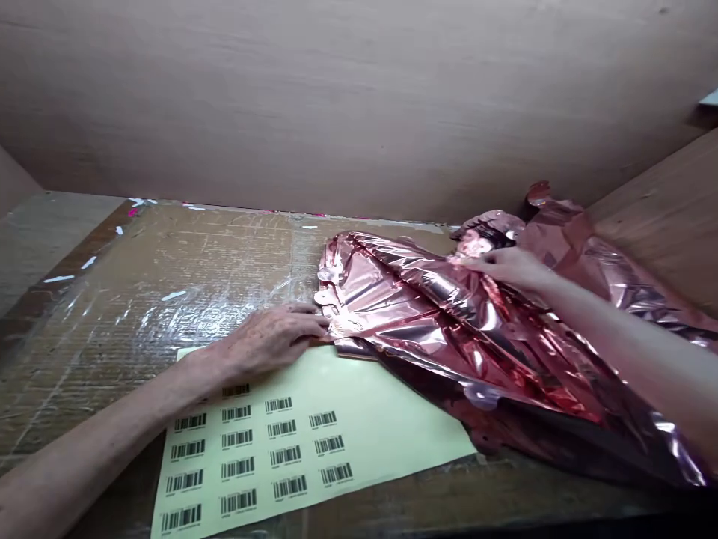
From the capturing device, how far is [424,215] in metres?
0.63

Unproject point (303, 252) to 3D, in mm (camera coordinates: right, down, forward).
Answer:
(-107, -43, 430)

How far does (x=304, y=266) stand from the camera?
403mm

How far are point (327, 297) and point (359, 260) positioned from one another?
11.4cm

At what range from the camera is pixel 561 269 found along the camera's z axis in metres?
0.55

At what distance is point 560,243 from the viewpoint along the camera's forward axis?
0.56 metres

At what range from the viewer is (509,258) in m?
0.39

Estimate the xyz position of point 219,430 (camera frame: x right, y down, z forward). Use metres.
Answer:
(-0.137, 0.209, 0.207)

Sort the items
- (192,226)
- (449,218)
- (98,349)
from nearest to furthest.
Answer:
1. (98,349)
2. (192,226)
3. (449,218)

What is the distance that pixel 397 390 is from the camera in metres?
0.29

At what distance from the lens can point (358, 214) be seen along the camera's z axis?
603 millimetres

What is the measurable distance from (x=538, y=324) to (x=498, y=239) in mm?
256

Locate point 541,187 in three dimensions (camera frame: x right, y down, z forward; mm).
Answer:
(372, -228, 586)

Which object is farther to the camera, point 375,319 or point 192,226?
point 192,226

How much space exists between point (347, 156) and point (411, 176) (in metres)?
0.15

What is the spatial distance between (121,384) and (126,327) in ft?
0.28

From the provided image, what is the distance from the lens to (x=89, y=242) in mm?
312

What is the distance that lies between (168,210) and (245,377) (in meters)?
0.44

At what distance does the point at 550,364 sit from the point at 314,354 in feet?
0.92

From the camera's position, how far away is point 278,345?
223 mm

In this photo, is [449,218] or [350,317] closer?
[350,317]

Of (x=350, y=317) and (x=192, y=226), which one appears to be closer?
(x=350, y=317)

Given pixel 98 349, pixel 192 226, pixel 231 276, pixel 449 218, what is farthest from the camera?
pixel 449 218
